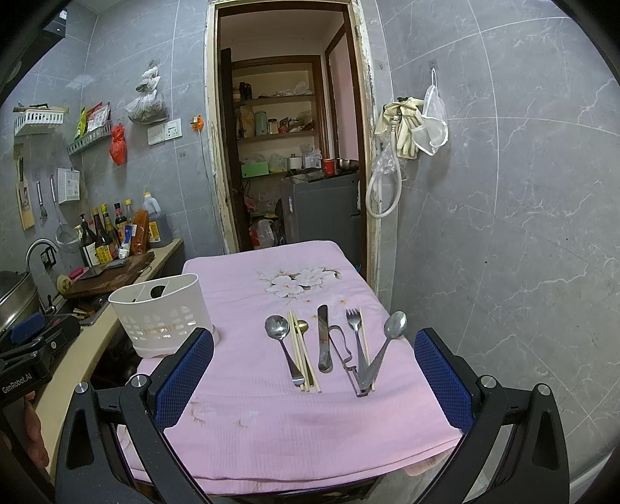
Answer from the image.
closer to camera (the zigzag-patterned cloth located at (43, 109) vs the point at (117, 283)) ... not visible
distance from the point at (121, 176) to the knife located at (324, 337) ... 113.6 cm
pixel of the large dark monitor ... large dark monitor not visible
